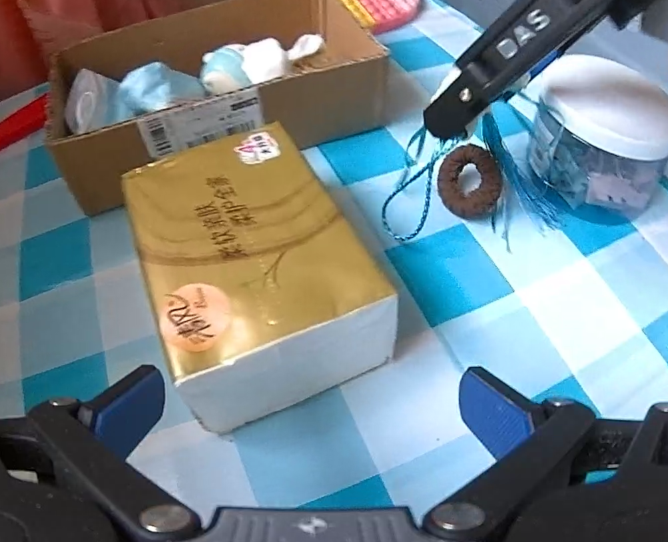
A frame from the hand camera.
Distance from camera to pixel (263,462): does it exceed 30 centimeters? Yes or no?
No

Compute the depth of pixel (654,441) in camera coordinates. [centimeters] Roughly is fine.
Roughly 7 centimeters

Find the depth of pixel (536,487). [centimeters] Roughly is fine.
Roughly 7 centimeters

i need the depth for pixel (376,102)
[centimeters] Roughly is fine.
Roughly 33 centimeters

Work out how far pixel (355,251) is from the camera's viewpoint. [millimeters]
Roughly 207 millimeters

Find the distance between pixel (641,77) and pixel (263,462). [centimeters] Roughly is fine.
Roughly 33 centimeters

